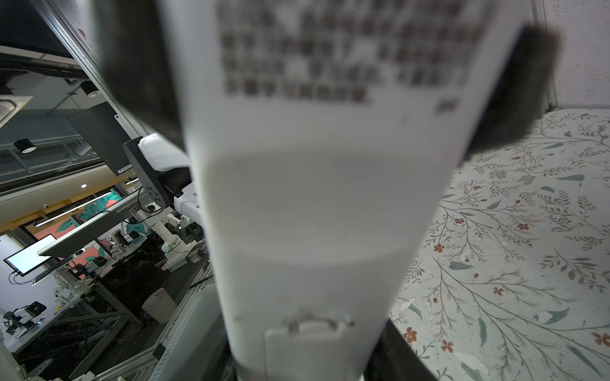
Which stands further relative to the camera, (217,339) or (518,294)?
(518,294)

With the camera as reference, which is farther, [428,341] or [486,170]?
[486,170]

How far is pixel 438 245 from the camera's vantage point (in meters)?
0.407

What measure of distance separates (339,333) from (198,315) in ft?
2.550

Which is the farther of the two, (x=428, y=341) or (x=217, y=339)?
(x=428, y=341)

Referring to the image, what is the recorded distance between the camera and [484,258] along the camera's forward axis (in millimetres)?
341

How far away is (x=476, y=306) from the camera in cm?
29.6

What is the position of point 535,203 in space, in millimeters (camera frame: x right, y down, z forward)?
(404, 31, 369)

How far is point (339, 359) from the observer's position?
0.197 feet

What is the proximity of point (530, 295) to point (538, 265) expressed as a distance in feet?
0.162

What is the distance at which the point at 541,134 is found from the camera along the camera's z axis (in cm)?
50.1

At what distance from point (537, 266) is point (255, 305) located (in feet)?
1.387

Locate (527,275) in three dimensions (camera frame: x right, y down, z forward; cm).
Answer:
(30.9, 11.6, 29.3)

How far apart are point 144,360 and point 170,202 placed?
0.516m

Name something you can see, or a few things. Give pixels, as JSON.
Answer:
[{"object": "battery cover", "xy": [303, 349]}]

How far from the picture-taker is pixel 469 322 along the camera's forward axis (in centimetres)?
28.4

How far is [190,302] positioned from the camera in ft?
2.505

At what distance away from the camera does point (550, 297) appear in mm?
262
